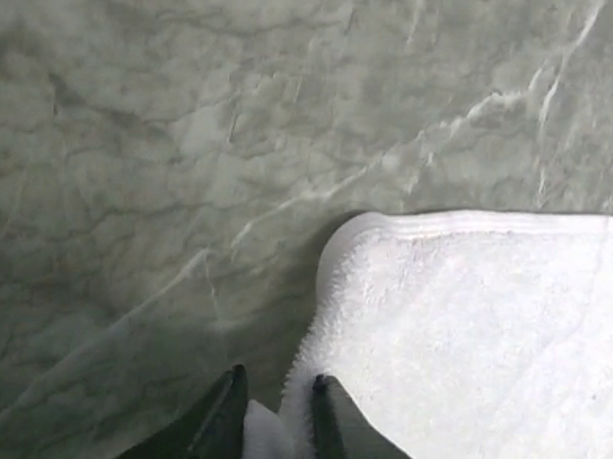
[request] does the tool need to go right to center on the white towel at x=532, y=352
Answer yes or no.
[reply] yes
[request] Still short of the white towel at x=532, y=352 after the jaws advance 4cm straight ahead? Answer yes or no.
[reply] yes
